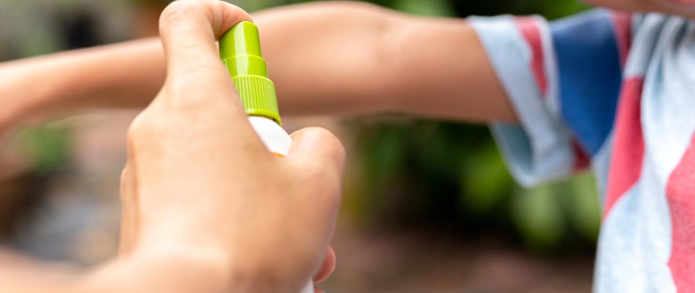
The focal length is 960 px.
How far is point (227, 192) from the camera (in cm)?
36.7
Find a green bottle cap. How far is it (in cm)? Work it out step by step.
Position in the image: (249, 70)
Edge pixels: (233, 26), (279, 124)
Span in pixels = sqrt((279 - 233)^2 + (124 - 26)^2) = 108 px
Physical span: about 4.8 cm
Distance from the camera = focal length * physical span / span in pixels = 960 * 4.8 / 108 = 42.7 cm
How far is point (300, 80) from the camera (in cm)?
60.4
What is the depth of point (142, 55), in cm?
56.1
